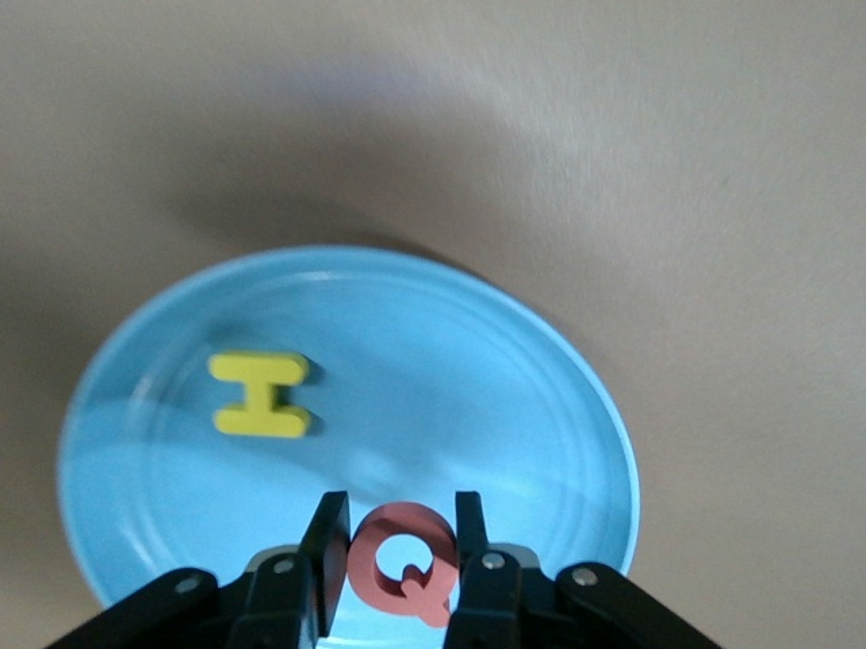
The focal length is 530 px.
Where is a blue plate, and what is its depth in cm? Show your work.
Position in the image: (440, 391)
Opposite edges: (64, 434), (611, 400)
Span in pixels = √((611 - 64)² + (434 - 400)²) = 548 px
Physical span ≈ 17.4 cm
Depth = focal length · physical span / span in pixels = 530 · 17.4 / 548 = 16.8 cm
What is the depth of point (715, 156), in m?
0.16
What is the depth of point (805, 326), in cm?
18.1
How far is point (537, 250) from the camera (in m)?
0.17
